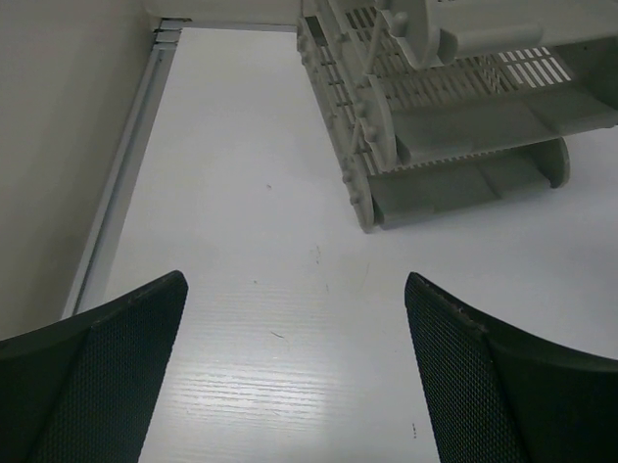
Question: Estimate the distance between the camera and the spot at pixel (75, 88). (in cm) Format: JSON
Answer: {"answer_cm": 42.3}

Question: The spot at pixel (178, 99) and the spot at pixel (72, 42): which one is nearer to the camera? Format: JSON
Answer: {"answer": "spot at pixel (72, 42)"}

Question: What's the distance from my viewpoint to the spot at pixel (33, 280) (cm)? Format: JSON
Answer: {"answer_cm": 36.8}

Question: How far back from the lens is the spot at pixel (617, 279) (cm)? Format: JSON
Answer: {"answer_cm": 40.0}

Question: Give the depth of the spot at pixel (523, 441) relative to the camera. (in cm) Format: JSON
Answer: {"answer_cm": 6.3}

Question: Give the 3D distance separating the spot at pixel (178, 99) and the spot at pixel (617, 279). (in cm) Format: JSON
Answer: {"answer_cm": 55.1}

